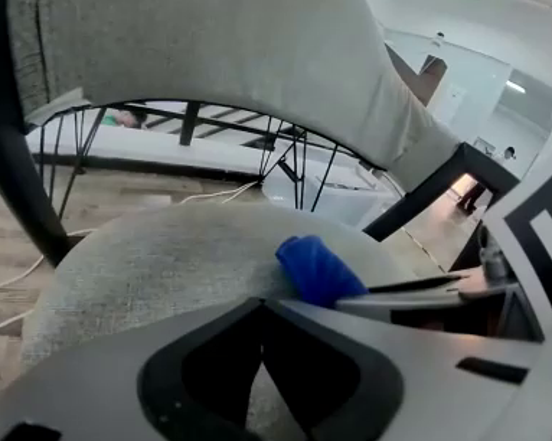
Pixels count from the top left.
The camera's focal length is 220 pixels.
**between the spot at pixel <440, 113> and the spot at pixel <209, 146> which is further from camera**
the spot at pixel <440, 113>

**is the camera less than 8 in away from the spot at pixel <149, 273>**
yes

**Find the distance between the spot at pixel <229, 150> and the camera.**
~44.5 in

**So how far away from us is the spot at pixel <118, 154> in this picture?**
~29.7 in

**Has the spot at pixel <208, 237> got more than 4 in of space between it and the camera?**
yes

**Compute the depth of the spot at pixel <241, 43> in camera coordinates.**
~8.2 in

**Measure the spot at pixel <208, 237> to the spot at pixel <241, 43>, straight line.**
~9.0 in

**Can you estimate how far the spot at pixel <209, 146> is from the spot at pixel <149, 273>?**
~41.6 in

